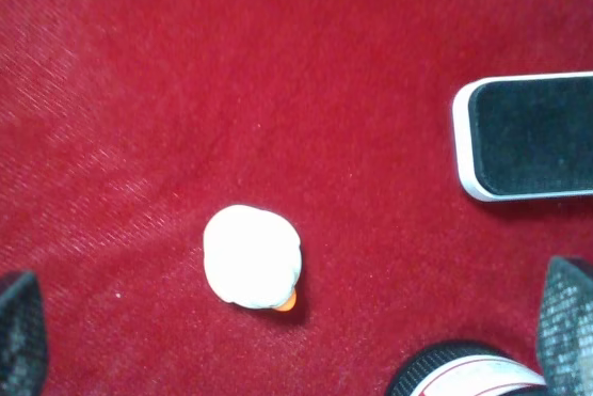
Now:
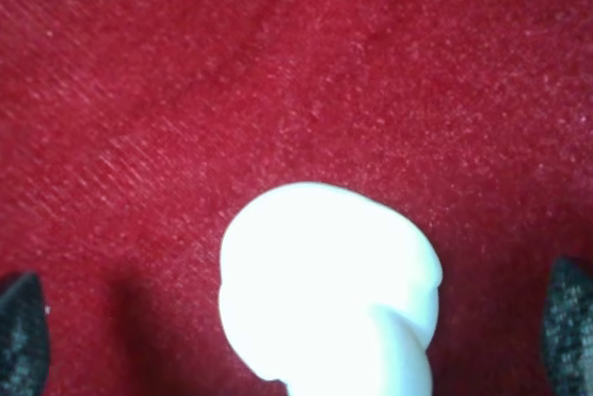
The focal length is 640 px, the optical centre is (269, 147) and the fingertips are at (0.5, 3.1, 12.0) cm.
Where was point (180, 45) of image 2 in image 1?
[179, 160]
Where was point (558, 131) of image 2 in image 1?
[342, 182]
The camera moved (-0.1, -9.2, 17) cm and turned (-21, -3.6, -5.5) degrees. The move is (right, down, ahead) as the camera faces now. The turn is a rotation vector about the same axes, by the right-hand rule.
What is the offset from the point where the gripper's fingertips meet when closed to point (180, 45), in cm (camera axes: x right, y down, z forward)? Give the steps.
In image 1: (179, 160)
Lens distortion: small
With the camera's turn undone = (179, 160) rotated by (21, 3.6, 5.5) degrees = (227, -90)
Shift in y = -90 - 45 = -135 px
Pixels from centre = -90 - 147 = -237 px
Depth = (focal length * move down - pixels from centre * move ahead) / shift = (640 * (-9.2) - (-237) * 17) / (-135) = (-5888 - (-4029)) / (-135) = -1859 / (-135) = 13.8 cm
Right of the camera = (x - centre x) * depth / focal length = (180 - 269) * 13.8 / 640 = -1.9 cm
Down from the camera = (y - centre y) * depth / focal length = (45 - 147) * 13.8 / 640 = -2.2 cm
From the fingertips = (right, down, depth) - fingertips = (-1.9, -2.2, 13.8) - (0.5, 3.1, 12.0) = (-2.4, -5.3, 1.8) cm
Would the fingertips close on that exact spot? no
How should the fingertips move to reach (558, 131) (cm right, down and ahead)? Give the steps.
In image 1: (342, 182)
Lens distortion: small
With the camera's turn undone = (342, 182) rotated by (21, 3.6, 5.5) degrees = (396, -50)
Shift in y = -50 - 131 = -181 px
Pixels from centre = -50 - 147 = -197 px
Depth = (focal length * move down - pixels from centre * move ahead) / shift = (640 * (-9.2) - (-197) * 17) / (-181) = (-5888 - (-3349)) / (-181) = -2539 / (-181) = 14.0 cm
Right of the camera = (x - centre x) * depth / focal length = (558 - 269) * 14.0 / 640 = 6.3 cm
Down from the camera = (y - centre y) * depth / focal length = (131 - 147) * 14.0 / 640 = -0.3 cm
From the fingertips = (right, down, depth) - fingertips = (6.3, -0.3, 14.0) - (0.5, 3.1, 12.0) = (5.8, -3.4, 2.0) cm
Would the fingertips close on that exact spot? no
